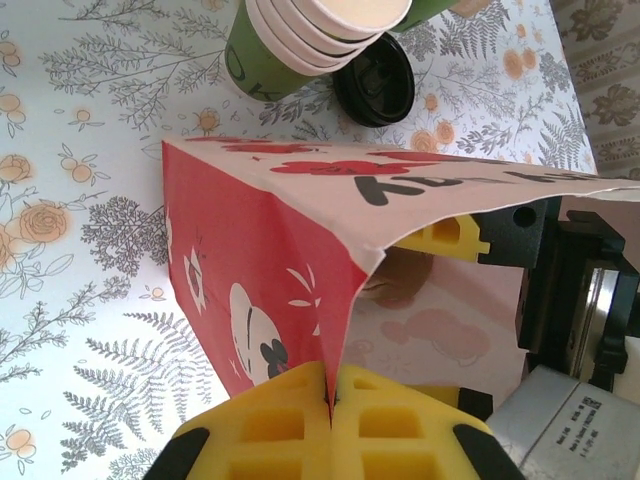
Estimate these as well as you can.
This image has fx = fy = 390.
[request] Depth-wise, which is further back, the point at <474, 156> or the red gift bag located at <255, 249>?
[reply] The point at <474, 156>.
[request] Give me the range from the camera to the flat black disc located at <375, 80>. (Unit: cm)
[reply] Approximately 39.0 centimeters.
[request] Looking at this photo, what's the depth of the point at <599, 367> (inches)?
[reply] Approximately 4.7 inches.
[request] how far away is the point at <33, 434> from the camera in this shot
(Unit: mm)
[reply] Approximately 261 millimeters.
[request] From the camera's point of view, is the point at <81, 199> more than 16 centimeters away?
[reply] Yep.
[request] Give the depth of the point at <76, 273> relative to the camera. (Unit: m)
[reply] Approximately 0.276 meters.
